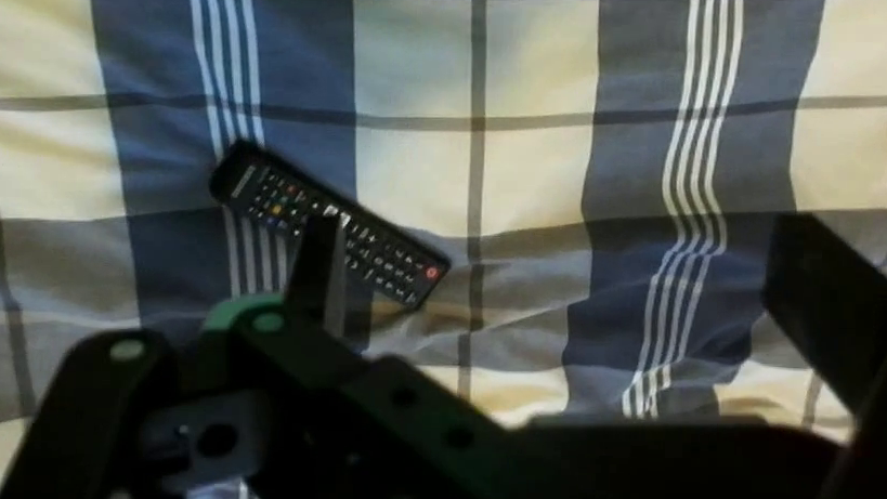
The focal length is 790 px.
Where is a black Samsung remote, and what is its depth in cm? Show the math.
Location: (258, 184)
Edge pixels: (219, 163), (435, 284)
Span in pixels = sqrt((435 - 219)^2 + (284 - 163)^2) = 248 px
Real span ≈ 16.8 cm
Distance = focal length * real span / span in pixels = 790 * 16.8 / 248 = 53.5 cm
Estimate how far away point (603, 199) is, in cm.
55.2
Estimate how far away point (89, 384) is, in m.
0.100
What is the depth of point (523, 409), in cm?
60.6
